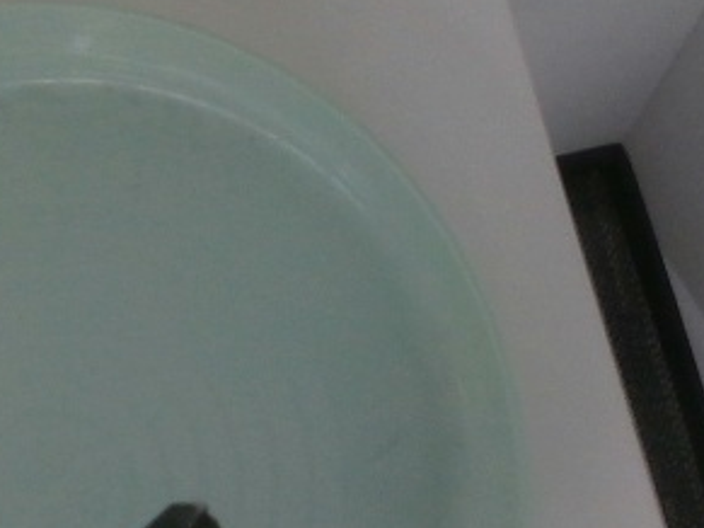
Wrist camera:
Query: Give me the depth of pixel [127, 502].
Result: That's 22.5 centimetres.
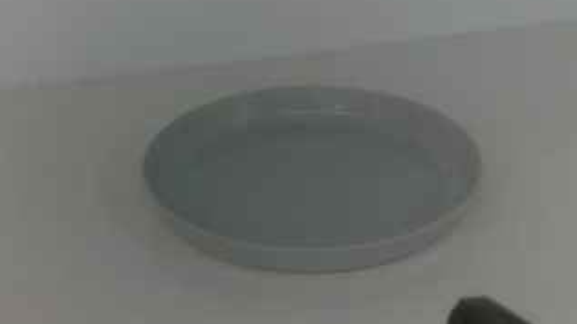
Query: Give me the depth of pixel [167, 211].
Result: That's 44.2 centimetres.
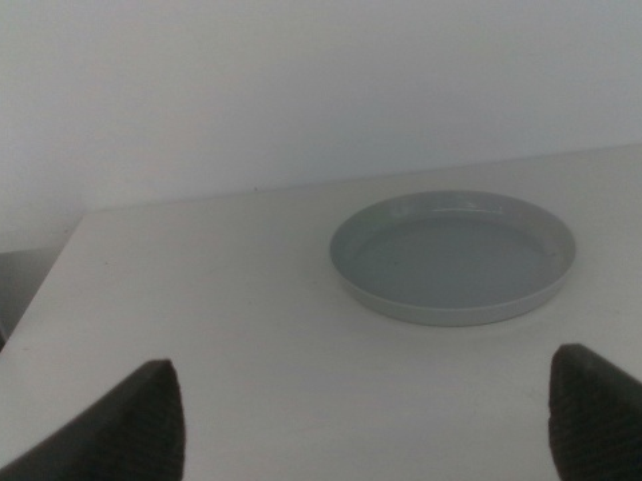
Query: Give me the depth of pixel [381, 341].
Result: That's 40.5 centimetres.
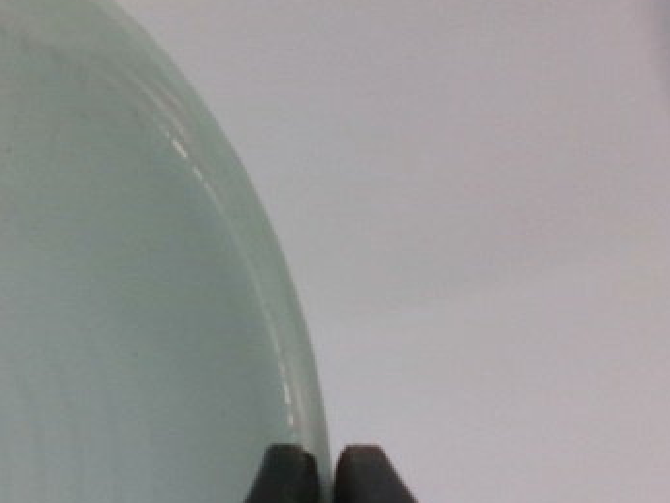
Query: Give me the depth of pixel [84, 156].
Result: That's 15.5 centimetres.
